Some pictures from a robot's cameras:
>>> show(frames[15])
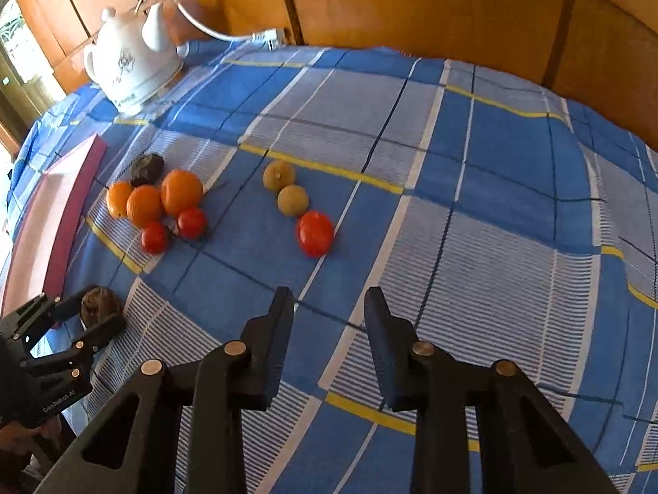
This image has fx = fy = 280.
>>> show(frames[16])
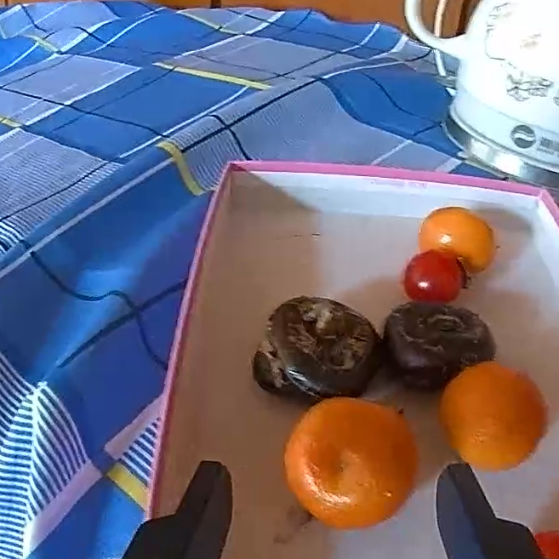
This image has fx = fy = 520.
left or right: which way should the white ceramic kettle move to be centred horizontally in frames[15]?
right
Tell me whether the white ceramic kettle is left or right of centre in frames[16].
right
